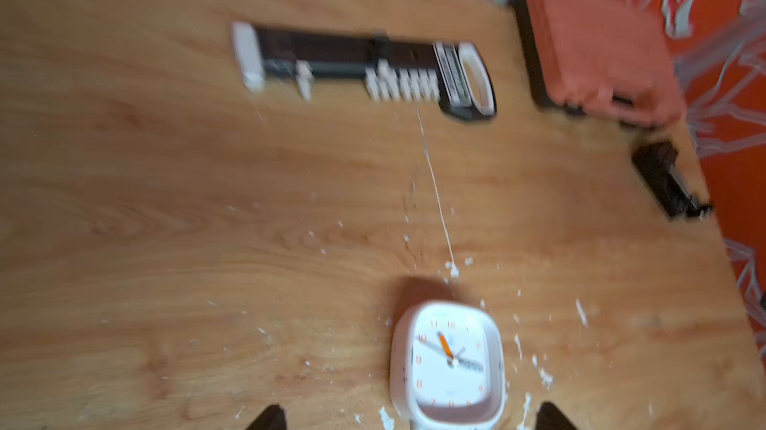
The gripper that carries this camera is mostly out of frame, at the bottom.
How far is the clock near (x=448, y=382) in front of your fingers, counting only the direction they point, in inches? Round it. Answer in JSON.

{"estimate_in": 5}

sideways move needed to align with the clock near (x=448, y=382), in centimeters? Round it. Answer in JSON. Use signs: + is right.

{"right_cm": 3}

